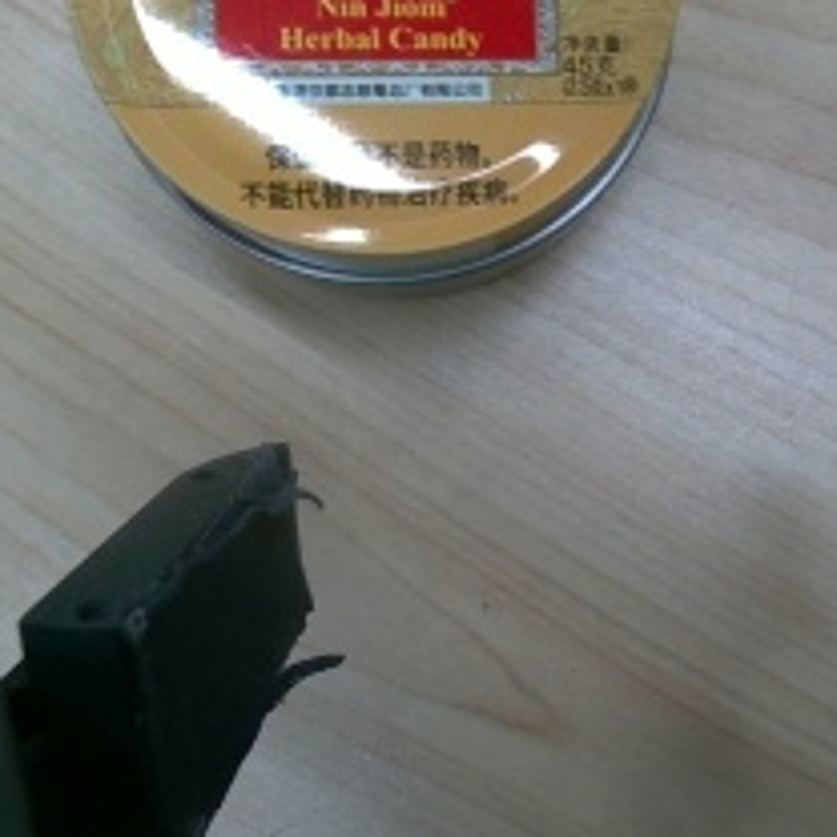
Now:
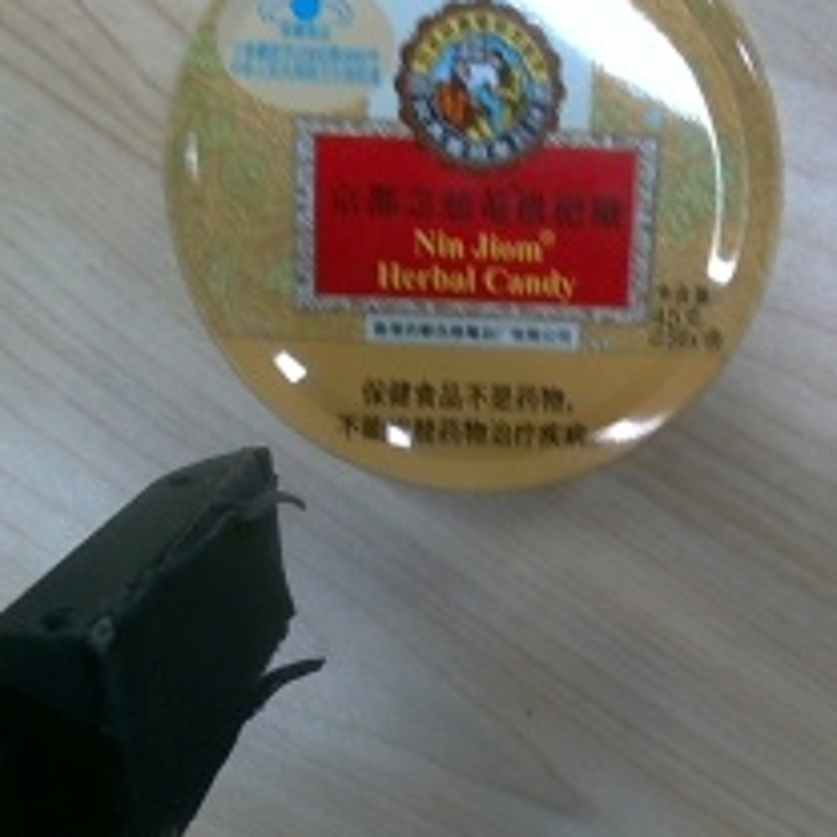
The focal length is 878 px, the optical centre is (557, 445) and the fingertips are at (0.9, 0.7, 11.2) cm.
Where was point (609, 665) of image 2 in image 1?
[572, 542]
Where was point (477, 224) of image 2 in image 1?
out of view
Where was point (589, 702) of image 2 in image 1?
[553, 588]
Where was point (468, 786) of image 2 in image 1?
[420, 706]
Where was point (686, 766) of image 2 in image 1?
[674, 663]
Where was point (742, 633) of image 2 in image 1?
[716, 493]
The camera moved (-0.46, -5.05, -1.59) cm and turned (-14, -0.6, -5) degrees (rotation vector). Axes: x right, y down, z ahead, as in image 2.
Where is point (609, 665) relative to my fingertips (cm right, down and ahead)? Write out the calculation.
Match in image 1: (572, 542)
Lens distortion: small
With the camera's turn undone = (572, 542) rotated by (14, 0.6, 5) degrees = (582, 328)
Parallax in y = 328 − 665 = -337 px
Pixels from centre = 328 − 445 = -117 px
Depth = (focal length × move down − pixels from centre × move ahead) ÷ parallax = (878 × (-5.05) − (-117) × (-1.59)) ÷ (-337) = (-4433.9 − 186.03) ÷ (-337) = -4619.93 ÷ (-337) = 13.7 cm
Right of the camera = (x − centre x) × depth ÷ focal length = (609 − 557) × 13.7 ÷ 878 = 0.8 cm
Down from the camera = (y − centre y) × depth ÷ focal length = (665 − 445) × 13.7 ÷ 878 = 3.4 cm
From the fingertips = (right, down, depth) − fingertips = (0.8, 3.4, 13.7) − (0.9, 0.7, 11.2) = (-0.1, 2.7, 2.5) cm
Between the fingers? no
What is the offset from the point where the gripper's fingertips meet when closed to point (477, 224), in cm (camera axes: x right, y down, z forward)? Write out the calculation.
Match in image 1: out of view, so can't triangulate
Estimated depth ≈ 9.8 cm
Right of the camera = (x − centre x) × depth ÷ focal length = (477 − 557) × 9.8 ÷ 878 = -0.9 cm
Down from the camera = (y − centre y) × depth ÷ focal length = (224 − 445) × 9.8 ÷ 878 = -2.5 cm
From the fingertips = (right, down, depth) − fingertips = (-0.9, -2.5, 9.8) − (0.9, 0.7, 11.2) = (-1.8, -3.2, -1.4) cm
Between the fingers? no
